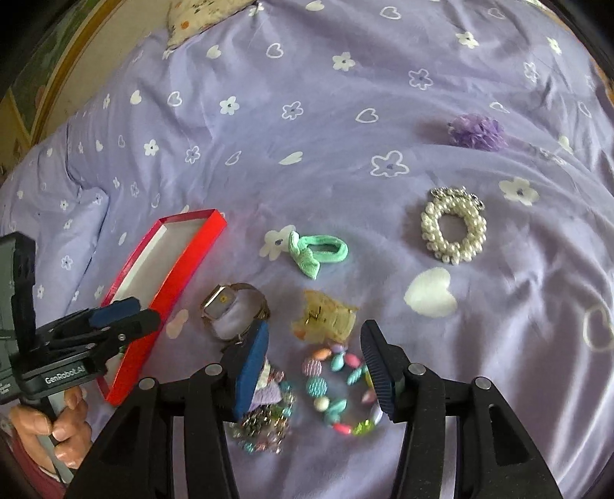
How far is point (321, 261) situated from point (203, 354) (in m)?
0.130

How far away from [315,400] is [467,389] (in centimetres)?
9.0

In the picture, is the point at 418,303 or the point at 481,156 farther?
the point at 481,156

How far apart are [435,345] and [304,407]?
0.289 ft

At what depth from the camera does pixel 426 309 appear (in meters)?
0.137

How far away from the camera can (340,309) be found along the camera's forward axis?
0.145 m

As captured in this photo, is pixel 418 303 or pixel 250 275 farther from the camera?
pixel 250 275

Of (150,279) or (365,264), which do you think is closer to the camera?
(365,264)

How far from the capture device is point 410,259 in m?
0.163

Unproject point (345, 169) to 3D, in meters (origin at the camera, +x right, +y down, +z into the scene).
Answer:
(0.038, -0.108, 0.255)

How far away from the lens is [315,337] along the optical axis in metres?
0.154

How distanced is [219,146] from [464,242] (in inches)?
18.72

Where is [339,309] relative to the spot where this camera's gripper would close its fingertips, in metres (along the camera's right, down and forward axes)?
(0.016, -0.008, 0.015)

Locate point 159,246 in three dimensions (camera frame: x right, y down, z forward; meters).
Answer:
(-0.278, -0.031, 0.368)

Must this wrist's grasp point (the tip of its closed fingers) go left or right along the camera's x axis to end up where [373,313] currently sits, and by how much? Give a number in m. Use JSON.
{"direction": "right", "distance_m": 0.040}

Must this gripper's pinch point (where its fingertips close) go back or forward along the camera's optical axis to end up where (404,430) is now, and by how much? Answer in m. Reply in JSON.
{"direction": "back", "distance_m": 0.033}

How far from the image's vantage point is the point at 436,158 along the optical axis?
0.707 ft

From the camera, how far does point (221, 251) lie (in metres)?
0.266

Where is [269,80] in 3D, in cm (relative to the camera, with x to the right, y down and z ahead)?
(-8.4, -36.4, 36.1)

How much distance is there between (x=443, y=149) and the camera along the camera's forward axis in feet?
0.714

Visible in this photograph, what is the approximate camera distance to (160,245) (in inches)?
14.46

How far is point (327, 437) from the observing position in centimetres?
10.9

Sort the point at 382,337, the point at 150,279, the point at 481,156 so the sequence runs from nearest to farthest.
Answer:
the point at 382,337 < the point at 481,156 < the point at 150,279

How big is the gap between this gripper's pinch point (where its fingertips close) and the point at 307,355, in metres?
0.033

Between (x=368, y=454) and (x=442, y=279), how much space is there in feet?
0.394

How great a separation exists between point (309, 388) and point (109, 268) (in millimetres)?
561

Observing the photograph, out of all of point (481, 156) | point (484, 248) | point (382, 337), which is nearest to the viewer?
point (382, 337)
